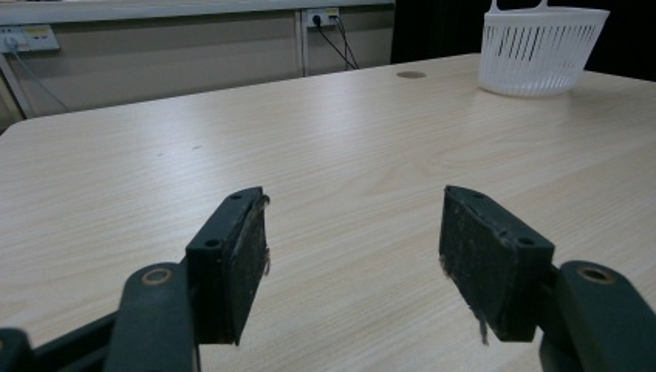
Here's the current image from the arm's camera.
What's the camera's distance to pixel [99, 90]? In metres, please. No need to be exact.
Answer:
1.34
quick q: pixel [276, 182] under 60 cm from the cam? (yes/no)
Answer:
yes
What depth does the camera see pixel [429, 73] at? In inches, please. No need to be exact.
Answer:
23
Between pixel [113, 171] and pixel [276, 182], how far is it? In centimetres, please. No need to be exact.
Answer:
14
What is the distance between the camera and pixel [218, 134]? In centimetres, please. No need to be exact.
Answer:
35
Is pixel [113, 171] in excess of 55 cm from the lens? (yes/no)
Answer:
no
